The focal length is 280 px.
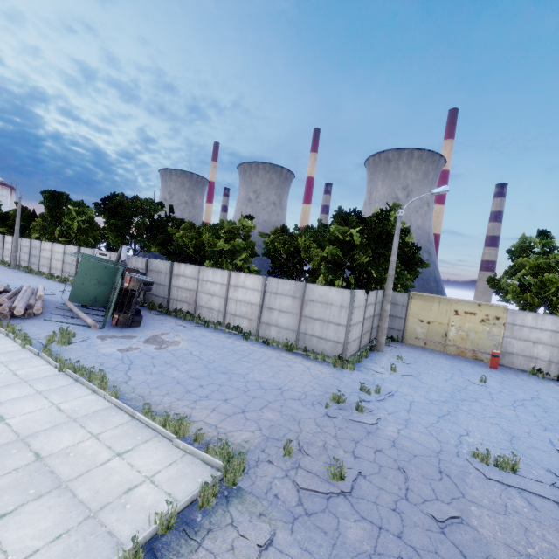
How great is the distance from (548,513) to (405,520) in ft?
11.3

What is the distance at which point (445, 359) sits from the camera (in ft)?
58.7

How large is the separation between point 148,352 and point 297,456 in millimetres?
8290

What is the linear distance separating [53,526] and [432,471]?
7717 mm

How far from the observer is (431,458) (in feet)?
24.0

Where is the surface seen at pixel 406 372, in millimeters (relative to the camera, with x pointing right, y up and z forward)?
(6362, -4657, 13992)

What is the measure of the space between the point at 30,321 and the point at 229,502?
589 inches

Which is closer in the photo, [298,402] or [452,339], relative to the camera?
[298,402]

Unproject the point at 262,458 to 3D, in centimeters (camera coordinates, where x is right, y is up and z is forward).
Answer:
(-40, -415, 649)

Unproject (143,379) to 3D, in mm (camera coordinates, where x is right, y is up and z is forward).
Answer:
(-4666, -3436, 9602)

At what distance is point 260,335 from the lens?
17.2m

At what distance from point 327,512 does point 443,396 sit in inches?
347

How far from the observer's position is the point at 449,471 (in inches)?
273

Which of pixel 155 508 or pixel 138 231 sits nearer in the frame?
pixel 155 508

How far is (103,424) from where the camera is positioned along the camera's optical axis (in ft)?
22.7

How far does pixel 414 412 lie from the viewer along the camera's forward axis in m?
9.84

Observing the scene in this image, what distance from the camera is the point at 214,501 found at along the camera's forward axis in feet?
16.9

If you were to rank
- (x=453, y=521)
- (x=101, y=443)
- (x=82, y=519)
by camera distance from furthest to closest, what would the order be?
(x=101, y=443) > (x=453, y=521) > (x=82, y=519)

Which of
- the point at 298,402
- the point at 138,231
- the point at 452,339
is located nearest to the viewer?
the point at 298,402

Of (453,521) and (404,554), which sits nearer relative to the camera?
(404,554)

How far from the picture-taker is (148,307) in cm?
2083

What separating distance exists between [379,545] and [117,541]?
422cm

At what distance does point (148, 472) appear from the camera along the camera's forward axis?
561 cm
